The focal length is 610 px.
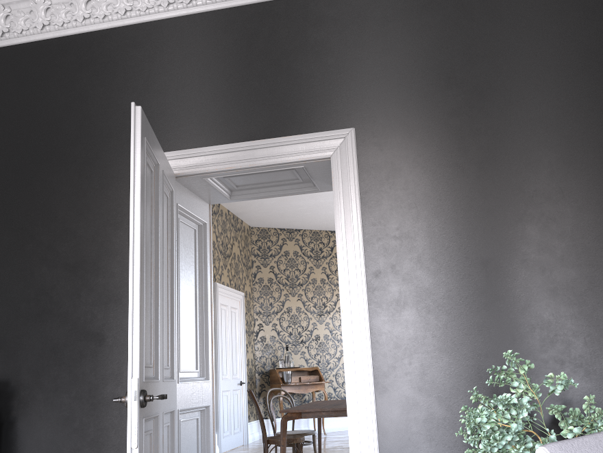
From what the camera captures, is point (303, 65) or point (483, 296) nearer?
point (483, 296)

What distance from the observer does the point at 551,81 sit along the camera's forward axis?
11.8 feet

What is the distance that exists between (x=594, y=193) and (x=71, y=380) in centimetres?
333

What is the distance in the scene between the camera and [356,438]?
11.1 feet

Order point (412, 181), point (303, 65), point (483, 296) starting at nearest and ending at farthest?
point (483, 296), point (412, 181), point (303, 65)

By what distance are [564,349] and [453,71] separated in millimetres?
1760

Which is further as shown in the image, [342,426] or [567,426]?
[342,426]

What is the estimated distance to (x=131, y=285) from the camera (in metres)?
2.75

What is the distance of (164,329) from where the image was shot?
11.4 ft

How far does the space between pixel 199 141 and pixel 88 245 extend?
1.00 meters

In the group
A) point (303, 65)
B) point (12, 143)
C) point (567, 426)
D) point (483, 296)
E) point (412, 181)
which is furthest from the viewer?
point (12, 143)

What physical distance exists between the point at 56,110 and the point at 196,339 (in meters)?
1.87

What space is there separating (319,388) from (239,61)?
7.76 m

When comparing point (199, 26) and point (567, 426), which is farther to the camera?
point (199, 26)

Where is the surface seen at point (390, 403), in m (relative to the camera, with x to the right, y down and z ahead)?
(0.50, 0.99, 3.38)

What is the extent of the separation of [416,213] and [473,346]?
32.6 inches

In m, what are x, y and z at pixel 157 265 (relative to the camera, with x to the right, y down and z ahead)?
(-0.76, 0.21, 3.25)

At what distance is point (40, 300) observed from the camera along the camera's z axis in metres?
4.01

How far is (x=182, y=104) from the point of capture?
13.5ft

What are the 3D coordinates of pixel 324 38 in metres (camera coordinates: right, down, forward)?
(0.15, -1.23, 3.98)

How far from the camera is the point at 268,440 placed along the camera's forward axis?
227 inches

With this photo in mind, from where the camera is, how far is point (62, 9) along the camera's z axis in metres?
4.43

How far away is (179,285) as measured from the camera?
13.3ft
